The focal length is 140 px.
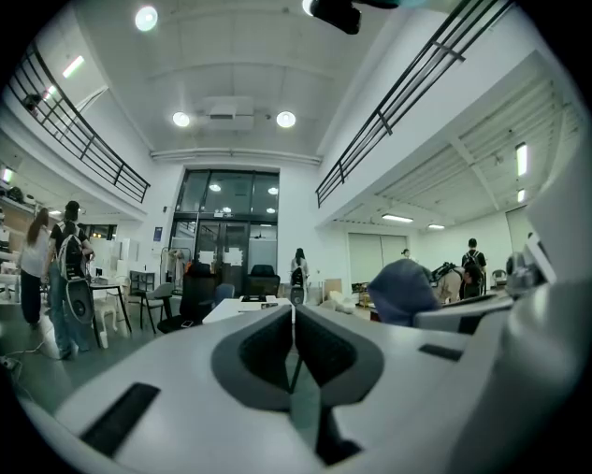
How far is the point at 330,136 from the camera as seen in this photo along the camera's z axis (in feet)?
12.481

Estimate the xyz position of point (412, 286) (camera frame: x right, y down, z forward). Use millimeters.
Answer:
(134, 57, 131)

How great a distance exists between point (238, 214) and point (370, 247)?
187.70 inches

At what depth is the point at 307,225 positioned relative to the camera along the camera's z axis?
4.482m

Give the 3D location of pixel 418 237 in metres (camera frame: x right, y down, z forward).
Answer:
(5.998, 0.047, 5.680)

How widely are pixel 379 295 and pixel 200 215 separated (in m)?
4.961

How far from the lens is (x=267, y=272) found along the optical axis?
203.8cm

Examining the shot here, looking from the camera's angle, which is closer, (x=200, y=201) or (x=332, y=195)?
(x=332, y=195)

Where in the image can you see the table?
(241,308)

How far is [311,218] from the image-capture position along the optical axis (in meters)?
4.571

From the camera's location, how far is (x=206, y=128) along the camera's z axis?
3.494 meters

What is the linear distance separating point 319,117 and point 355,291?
19.328 ft

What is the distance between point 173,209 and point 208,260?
2063mm

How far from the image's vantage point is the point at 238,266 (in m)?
3.977

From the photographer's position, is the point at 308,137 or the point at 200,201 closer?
the point at 200,201

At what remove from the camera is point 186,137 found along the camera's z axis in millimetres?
3665

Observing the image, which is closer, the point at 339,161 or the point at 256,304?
the point at 256,304

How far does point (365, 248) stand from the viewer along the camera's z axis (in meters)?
4.842
